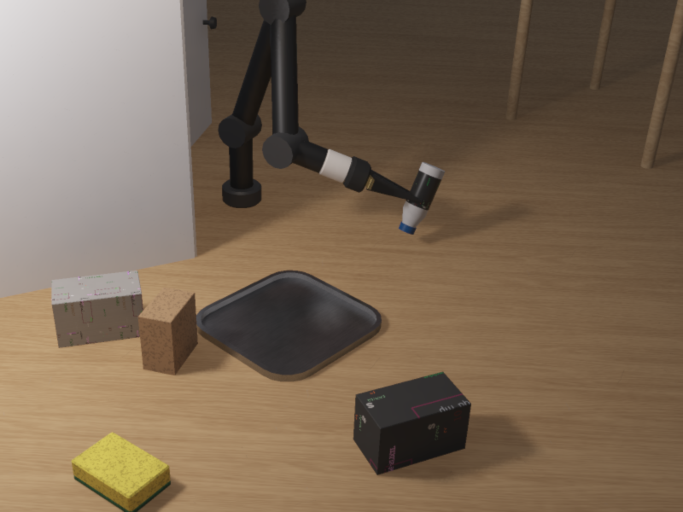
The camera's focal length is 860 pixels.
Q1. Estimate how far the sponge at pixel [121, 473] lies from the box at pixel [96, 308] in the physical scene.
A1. 32 cm

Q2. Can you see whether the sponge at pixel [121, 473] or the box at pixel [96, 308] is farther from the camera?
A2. the box

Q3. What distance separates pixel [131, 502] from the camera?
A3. 98 cm

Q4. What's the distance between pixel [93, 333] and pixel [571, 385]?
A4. 70 cm

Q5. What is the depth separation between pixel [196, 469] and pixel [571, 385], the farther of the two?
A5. 17 cm

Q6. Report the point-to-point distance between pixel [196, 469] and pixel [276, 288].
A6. 42 cm

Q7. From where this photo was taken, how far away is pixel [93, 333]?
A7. 127 cm

